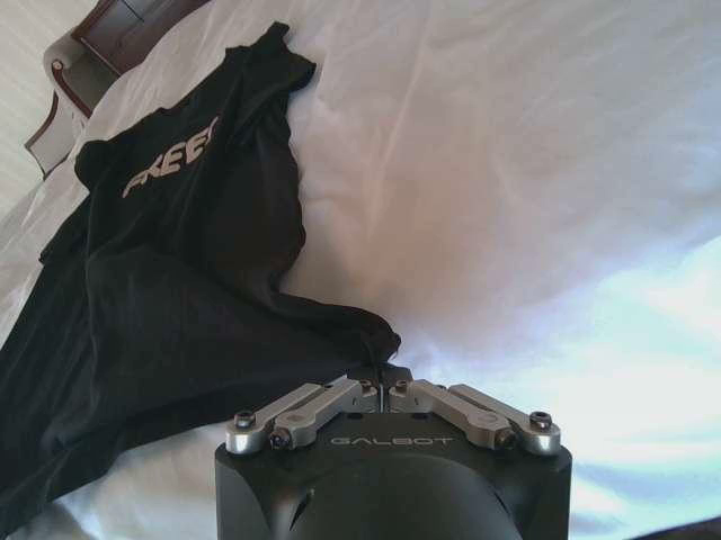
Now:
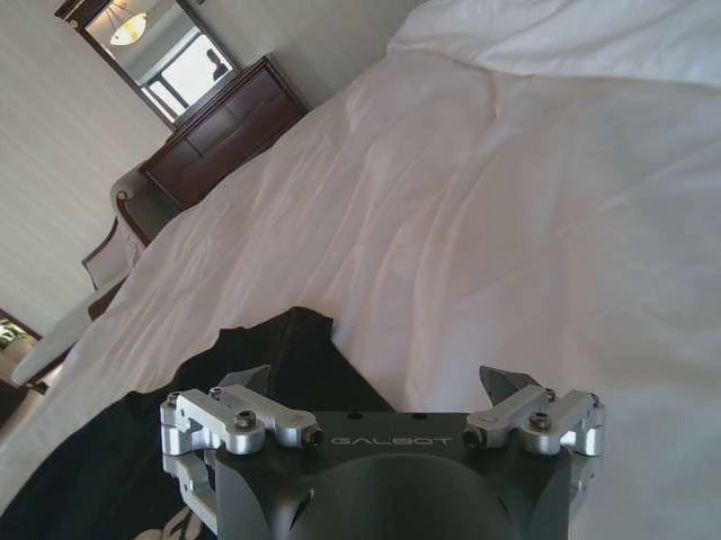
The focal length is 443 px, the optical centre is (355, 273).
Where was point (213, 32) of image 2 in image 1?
out of view
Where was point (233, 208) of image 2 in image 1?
[180, 50]
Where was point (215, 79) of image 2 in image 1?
out of view
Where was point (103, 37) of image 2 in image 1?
out of view
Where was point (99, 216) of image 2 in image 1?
[35, 93]
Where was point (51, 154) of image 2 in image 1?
out of view
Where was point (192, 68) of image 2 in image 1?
out of view
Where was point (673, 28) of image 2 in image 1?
out of view
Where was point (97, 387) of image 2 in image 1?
[70, 206]
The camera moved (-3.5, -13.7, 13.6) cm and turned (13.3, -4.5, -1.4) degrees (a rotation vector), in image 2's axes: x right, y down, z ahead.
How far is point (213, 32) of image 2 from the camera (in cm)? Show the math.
In image 1: out of view, so can't triangulate
Depth by eye ≈ 299.8 cm
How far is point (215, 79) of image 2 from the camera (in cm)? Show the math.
In image 1: out of view, so can't triangulate
Depth by eye ≈ 312.0 cm
